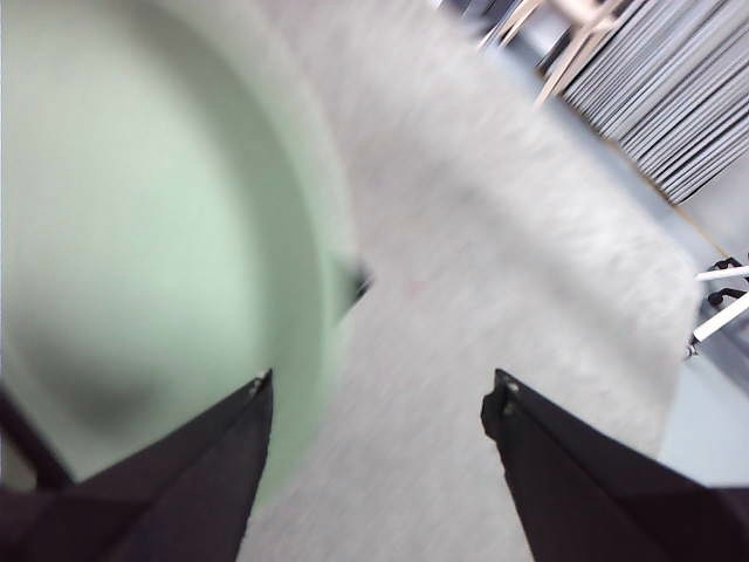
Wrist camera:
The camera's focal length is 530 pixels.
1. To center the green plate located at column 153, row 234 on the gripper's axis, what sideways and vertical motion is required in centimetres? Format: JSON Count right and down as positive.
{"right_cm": -9.1, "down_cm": -1.5}
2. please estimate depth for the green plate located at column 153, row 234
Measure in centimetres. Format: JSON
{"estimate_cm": 21.0}
